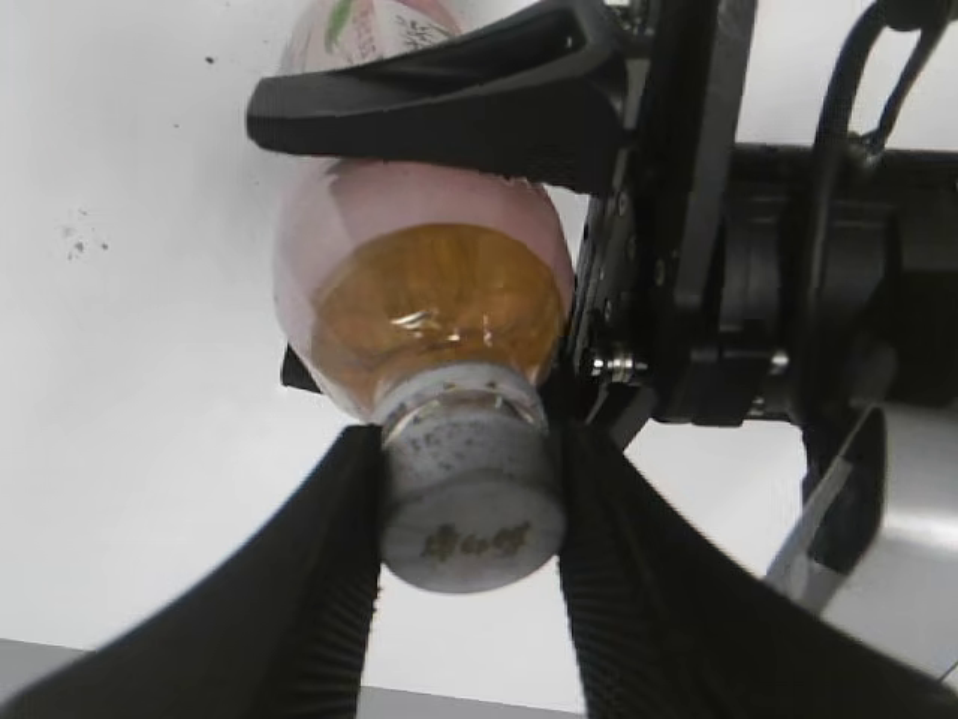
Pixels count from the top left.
In the real world, the longest dimension of the grey cap is about three centimetres.
Between the grey cap and the bottle, the nearer to the camera turns out to be the grey cap.
